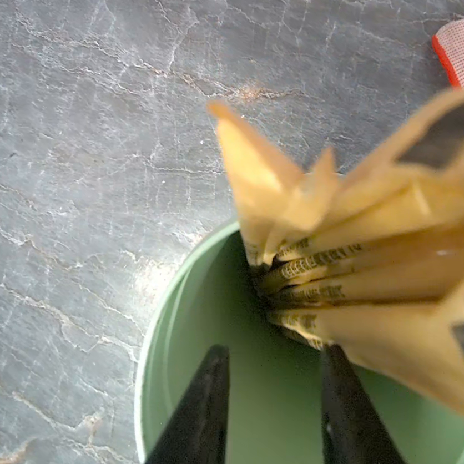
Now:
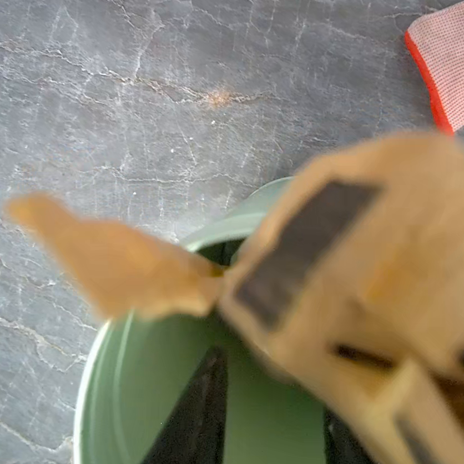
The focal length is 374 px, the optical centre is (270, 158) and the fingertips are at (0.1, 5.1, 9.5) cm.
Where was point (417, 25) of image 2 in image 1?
[445, 31]
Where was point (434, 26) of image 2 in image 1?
[462, 32]
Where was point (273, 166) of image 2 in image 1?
[300, 161]
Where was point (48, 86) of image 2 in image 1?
[84, 75]
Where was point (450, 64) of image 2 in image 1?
out of view
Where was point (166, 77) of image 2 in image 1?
[198, 72]
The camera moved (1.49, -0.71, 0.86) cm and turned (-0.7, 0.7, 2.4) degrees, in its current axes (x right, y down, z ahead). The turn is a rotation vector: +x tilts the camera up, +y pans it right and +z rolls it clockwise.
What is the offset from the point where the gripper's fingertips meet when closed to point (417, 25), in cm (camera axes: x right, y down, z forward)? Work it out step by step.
Match in image 1: (445, 31)
Lens distortion: small
Corrected for the turn = (445, 31) rotated by (0.7, -0.7, -2.4) degrees = (435, 19)
Shift in x = 435 − 417 = 18 px
Pixels from centre = 435 − 270 = 165 px
Depth = (focal length × move right − pixels from centre × move ahead) / shift = (374 × 1.49 − 165 × 0.86) / 18 = (557.26 − 141.9) / 18 = 415.36 / 18 = 23.1 cm
Right of the camera ≈ 9.0 cm
Down from the camera ≈ -7.6 cm
From the fingertips = (right, down, depth) − fingertips = (9.0, -7.6, 23.1) − (0.1, 5.1, 9.5) = (8.9, -12.7, 13.6) cm
Between the fingers? no
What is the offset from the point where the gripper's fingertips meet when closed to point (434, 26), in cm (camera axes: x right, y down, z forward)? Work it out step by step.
Match in image 1: (462, 32)
Lens distortion: small
Corrected for the turn = (462, 32) rotated by (0.7, -0.7, -2.4) degrees = (452, 20)
Shift in x = 452 − 434 = 18 px
Pixels from centre = 452 − 270 = 182 px
Depth = (focal length × move right − pixels from centre × move ahead) / shift = (374 × 1.49 − 182 × 0.86) / 18 = (557.26 − 156.52) / 18 = 400.74 / 18 = 22.3 cm
Right of the camera ≈ 9.7 cm
Down from the camera ≈ -7.2 cm
From the fingertips = (right, down, depth) − fingertips = (9.7, -7.2, 22.3) − (0.1, 5.1, 9.5) = (9.6, -12.3, 12.8) cm
Between the fingers? no
